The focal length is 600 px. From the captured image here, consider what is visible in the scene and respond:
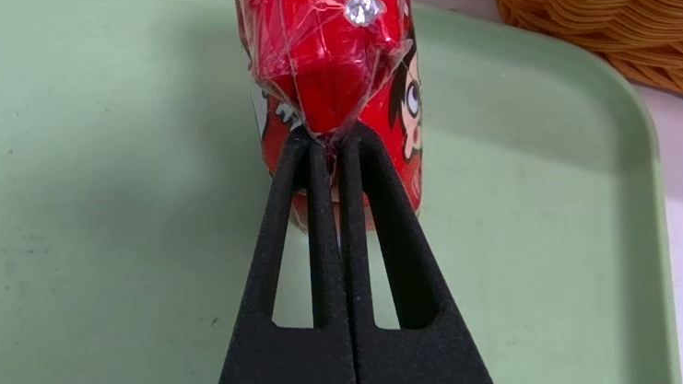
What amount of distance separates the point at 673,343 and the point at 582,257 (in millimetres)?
31

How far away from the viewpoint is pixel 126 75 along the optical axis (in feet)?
0.60

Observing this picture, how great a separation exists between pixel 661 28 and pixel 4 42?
0.671 feet

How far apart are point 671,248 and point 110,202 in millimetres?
167

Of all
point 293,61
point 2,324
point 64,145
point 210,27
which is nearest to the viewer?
point 293,61

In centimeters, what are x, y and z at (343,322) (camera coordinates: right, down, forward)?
(0.0, 1.9, 8.7)

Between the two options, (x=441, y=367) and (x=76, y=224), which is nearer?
(x=441, y=367)

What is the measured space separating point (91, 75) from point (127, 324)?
82 millimetres

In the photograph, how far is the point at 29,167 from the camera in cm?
16.2

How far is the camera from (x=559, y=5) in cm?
19.3

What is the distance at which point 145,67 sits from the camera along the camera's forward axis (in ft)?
0.61

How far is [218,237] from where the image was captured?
0.538 feet

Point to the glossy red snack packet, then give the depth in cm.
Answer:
(324,6), 11.9 cm

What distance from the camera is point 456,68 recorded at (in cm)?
20.8

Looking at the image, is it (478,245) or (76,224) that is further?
(478,245)

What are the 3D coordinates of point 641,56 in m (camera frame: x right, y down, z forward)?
(0.098, -0.045, 0.208)

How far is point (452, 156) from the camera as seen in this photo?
0.628 feet

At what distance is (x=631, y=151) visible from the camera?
0.652 feet
